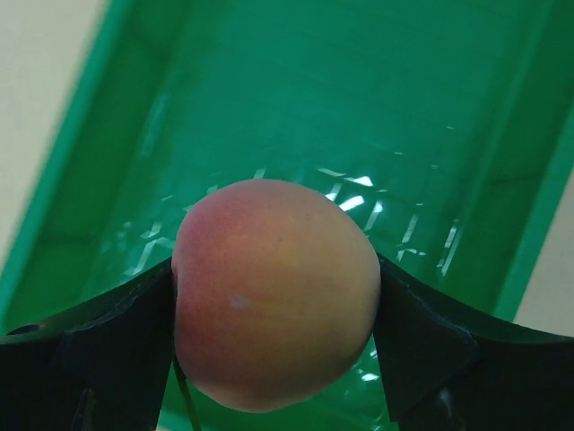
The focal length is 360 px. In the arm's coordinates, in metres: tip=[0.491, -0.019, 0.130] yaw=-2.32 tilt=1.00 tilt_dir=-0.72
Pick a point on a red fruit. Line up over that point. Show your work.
Red fruit: at (275, 269)
Spot straight below the gripper: (276, 264)
Offset right in the picture: about 0.004 m
Offset up in the picture: about -0.002 m
Picture right, in the arm's axes = (cos(yaw), sin(yaw)) = (cos(-2.32), sin(-2.32)) = (-0.681, -0.732)
Picture up, in the arm's axes = (-sin(yaw), cos(yaw)) = (0.732, -0.681)
Move = offset right * picture right + offset up * picture up = 0.004 * (-0.681, -0.732) + (-0.002) * (0.732, -0.681) = (-0.004, -0.002) m
Goal = tip + move = (0.491, -0.019) + (-0.004, -0.002) = (0.487, -0.021) m
Distance to move = sqrt((-0.004)^2 + (-0.002)^2) = 0.004 m
Lined up before the move (within 0.02 m)? 0.004 < 0.02, so yes
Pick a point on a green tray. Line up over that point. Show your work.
Green tray: at (421, 111)
Spot straight below the gripper: (276, 264)
Offset right in the picture: about 0.094 m
Offset up in the picture: about 0.101 m
Picture right, in the arm's axes = (cos(yaw), sin(yaw)) = (cos(-2.32), sin(-2.32)) = (-0.681, -0.732)
Picture up, in the arm's axes = (-sin(yaw), cos(yaw)) = (0.732, -0.681)
Move = offset right * picture right + offset up * picture up = 0.094 * (-0.681, -0.732) + 0.101 * (0.732, -0.681) = (0.010, -0.138) m
Goal = tip + move = (0.491, -0.019) + (0.010, -0.138) = (0.501, -0.157) m
Distance to move = sqrt(0.010^2 + (-0.138)^2) = 0.138 m
Lined up before the move (within 0.02 m)? 0.138 >= 0.02, so no
